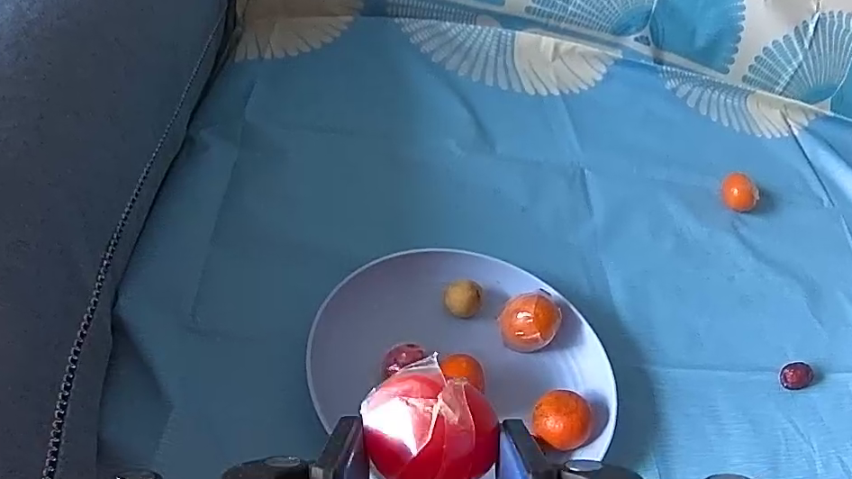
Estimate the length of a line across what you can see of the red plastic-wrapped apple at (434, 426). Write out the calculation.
Real size ~ 2.9 cm
Edges: (376, 468), (482, 393)
Size in the image = sqrt((482 - 376)**2 + (468 - 393)**2) = 130 px
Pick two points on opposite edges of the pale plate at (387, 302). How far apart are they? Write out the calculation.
Real size ~ 19.7 cm
Edges: (310, 332), (610, 364)
Size in the image = sqrt((610 - 310)**2 + (364 - 332)**2) = 302 px
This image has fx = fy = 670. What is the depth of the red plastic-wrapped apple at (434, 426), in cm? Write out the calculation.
Distance from the camera = focal length * real size / size in the image = 670 * 2.9 / 130 = 14.9 cm
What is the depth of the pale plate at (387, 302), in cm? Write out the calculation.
Distance from the camera = focal length * real size / size in the image = 670 * 19.7 / 302 = 43.7 cm
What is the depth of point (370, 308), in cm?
43.7
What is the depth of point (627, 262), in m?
0.542
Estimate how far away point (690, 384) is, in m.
0.468
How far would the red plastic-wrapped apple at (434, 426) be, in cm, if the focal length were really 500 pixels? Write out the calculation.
Distance from the camera = focal length * real size / size in the image = 500 * 2.9 / 130 = 11.2 cm
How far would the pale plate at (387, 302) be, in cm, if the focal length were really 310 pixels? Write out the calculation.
Distance from the camera = focal length * real size / size in the image = 310 * 19.7 / 302 = 20.2 cm
